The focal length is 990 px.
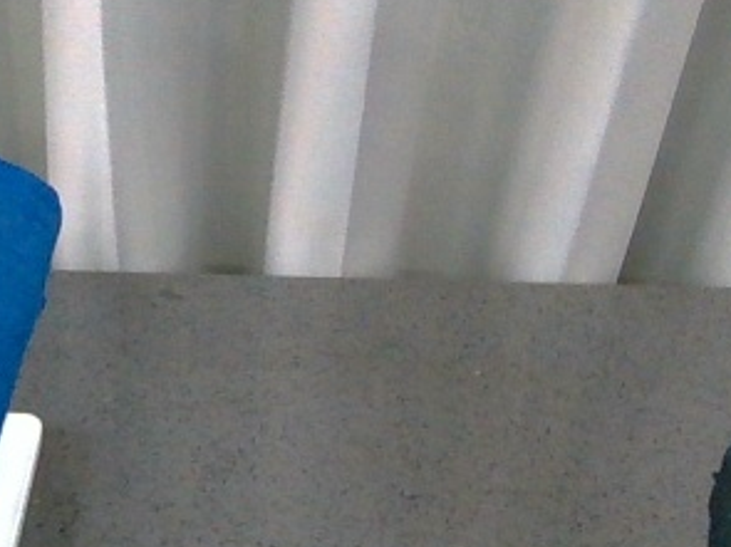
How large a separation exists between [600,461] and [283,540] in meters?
0.184

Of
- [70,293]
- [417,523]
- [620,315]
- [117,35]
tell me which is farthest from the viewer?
[620,315]

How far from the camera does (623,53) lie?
60.0 centimetres

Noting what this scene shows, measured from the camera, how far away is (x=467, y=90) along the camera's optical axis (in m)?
0.641

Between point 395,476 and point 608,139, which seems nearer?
point 395,476

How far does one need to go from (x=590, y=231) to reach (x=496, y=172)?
7.2 cm

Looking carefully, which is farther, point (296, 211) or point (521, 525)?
point (296, 211)

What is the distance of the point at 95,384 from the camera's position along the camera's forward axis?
1.784 feet

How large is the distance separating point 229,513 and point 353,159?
24.9 cm

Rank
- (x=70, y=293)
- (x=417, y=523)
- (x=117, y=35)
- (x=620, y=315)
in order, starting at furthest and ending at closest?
1. (x=620, y=315)
2. (x=70, y=293)
3. (x=117, y=35)
4. (x=417, y=523)

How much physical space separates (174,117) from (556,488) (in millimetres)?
306

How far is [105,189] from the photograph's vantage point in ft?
1.993

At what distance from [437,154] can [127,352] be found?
23.9 cm

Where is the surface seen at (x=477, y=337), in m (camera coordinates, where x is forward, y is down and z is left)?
(0.640, 0.041, -0.068)

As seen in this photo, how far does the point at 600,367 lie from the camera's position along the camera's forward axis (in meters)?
0.627

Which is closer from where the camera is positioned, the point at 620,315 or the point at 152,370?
the point at 152,370

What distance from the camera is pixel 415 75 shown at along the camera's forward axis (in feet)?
2.007

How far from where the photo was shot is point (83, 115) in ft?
1.911

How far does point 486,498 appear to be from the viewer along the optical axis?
0.510 m

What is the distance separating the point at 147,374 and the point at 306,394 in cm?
9.2

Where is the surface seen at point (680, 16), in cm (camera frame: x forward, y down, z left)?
(60.0, -14.8, -17.8)

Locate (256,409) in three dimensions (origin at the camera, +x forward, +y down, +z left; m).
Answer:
(0.546, 0.076, 0.061)

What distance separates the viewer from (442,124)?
0.648m
